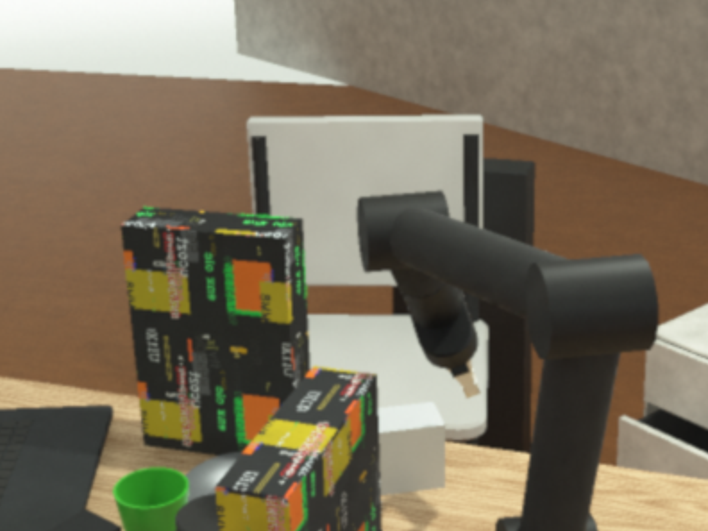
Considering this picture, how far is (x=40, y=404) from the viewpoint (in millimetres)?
1666

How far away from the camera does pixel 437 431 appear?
1.434 metres

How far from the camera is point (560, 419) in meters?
0.954

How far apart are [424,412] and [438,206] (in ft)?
1.244

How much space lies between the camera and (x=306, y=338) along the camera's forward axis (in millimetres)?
1504

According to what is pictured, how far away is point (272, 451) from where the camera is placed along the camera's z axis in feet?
3.203

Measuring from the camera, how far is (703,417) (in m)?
2.068

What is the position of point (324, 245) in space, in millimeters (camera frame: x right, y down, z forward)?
(-55, -36, 2465)

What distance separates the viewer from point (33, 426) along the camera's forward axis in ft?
5.220

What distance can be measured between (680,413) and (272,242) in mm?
949

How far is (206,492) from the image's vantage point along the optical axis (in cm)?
145.5

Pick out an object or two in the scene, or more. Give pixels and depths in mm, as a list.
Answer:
- cup [151, 521]: 1309 mm

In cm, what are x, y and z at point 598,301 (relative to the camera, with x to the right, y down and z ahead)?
(15.9, 2.3, 88.0)
